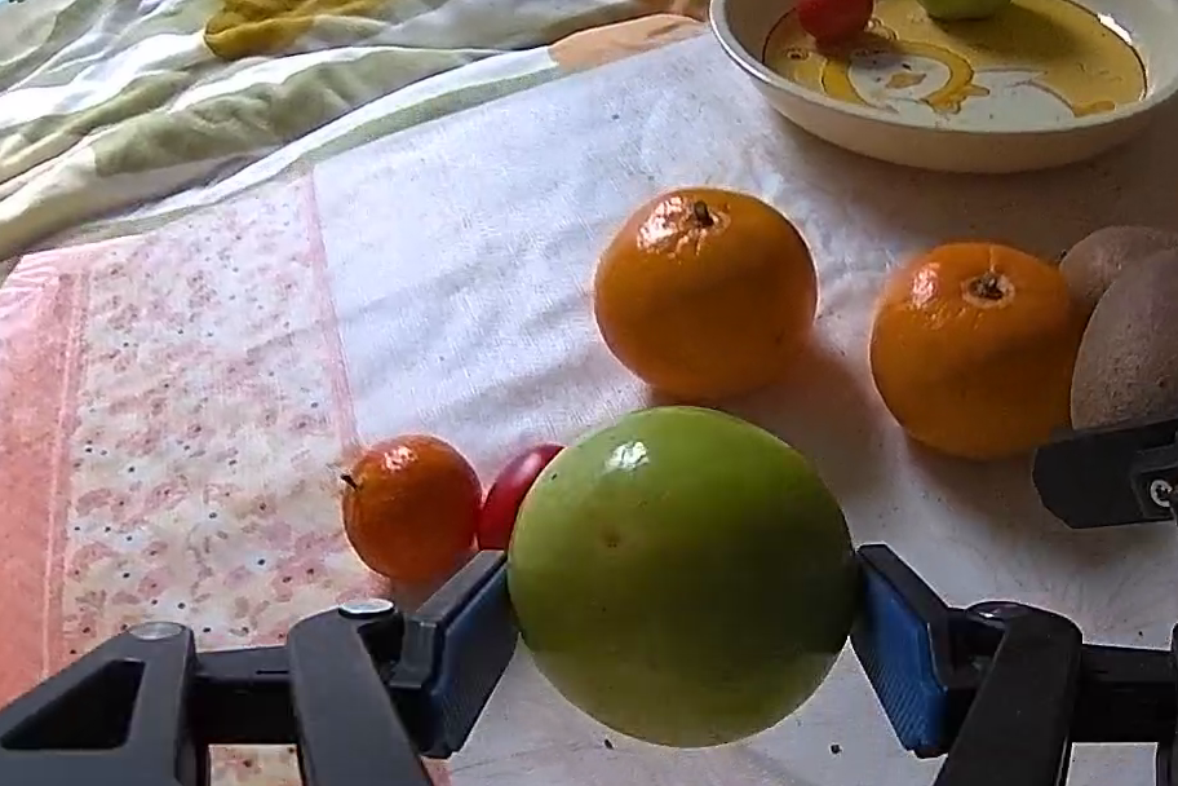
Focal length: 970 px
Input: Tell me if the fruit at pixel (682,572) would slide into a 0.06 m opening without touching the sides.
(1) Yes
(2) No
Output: (1)
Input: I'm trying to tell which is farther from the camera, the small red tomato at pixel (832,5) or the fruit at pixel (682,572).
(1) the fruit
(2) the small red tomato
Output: (2)
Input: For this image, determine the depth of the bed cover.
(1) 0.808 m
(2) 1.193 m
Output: (1)
